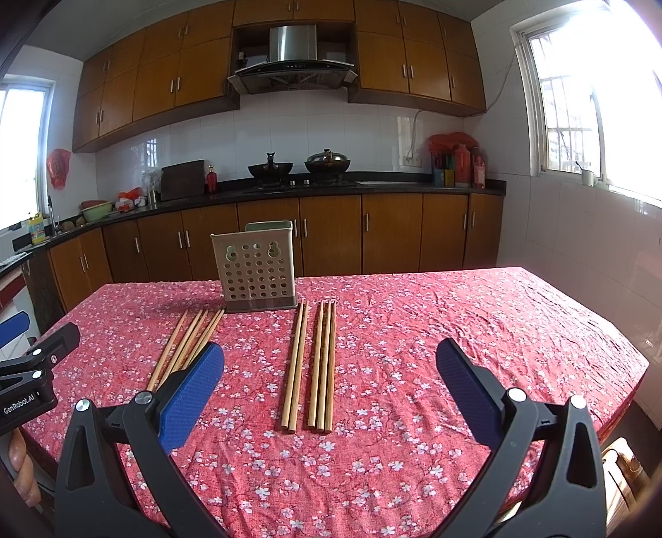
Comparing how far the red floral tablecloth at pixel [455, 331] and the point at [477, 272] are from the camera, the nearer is the red floral tablecloth at pixel [455, 331].
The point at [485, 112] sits 1.57 m from the camera.
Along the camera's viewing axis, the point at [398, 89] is 1.46 m out.
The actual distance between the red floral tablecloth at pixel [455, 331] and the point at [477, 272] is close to 0.31 m.
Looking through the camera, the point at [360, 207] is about 1.54 m away.
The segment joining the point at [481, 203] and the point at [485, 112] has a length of 0.87 m.
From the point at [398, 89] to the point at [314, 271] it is 1.45 m.
